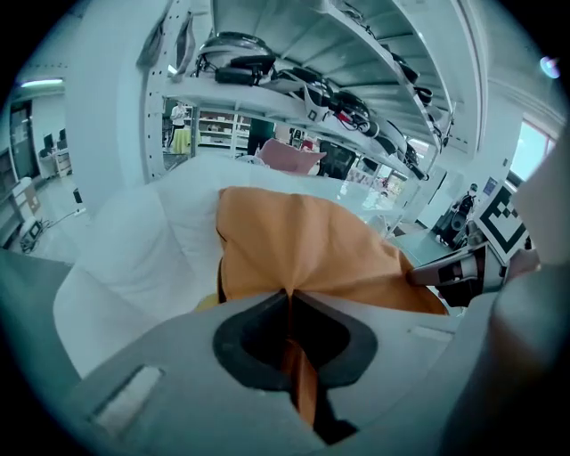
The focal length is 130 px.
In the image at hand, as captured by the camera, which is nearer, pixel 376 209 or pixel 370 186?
pixel 376 209

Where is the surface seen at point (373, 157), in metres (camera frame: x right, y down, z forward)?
(0.888, -0.707, 1.169)

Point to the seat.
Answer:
(134, 259)

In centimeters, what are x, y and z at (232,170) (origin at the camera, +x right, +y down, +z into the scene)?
(-15.2, -15.3, 34.4)

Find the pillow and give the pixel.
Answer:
(303, 246)

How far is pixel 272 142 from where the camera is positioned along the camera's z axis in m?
0.921

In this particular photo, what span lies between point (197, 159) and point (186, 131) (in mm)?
3886

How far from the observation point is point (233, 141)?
386.9 centimetres

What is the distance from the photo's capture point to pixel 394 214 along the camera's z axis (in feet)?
3.757

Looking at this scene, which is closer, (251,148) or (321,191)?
(321,191)

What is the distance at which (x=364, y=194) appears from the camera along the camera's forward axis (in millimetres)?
1217

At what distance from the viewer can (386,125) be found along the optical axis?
608mm

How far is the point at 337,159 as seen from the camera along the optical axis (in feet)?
4.525

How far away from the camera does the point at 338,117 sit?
1.319 feet

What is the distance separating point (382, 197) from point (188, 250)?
1.796m

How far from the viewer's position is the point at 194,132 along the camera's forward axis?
0.651m

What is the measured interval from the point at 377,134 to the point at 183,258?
819 millimetres

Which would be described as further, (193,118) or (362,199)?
(362,199)

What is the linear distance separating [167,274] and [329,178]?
141.1 centimetres
